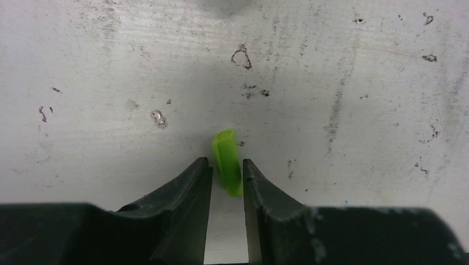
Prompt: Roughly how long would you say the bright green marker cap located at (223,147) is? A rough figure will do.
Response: It measures roughly 4 cm.

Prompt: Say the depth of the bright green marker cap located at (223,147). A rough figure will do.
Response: Close to 14 cm.

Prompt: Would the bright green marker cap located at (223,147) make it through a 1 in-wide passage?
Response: yes

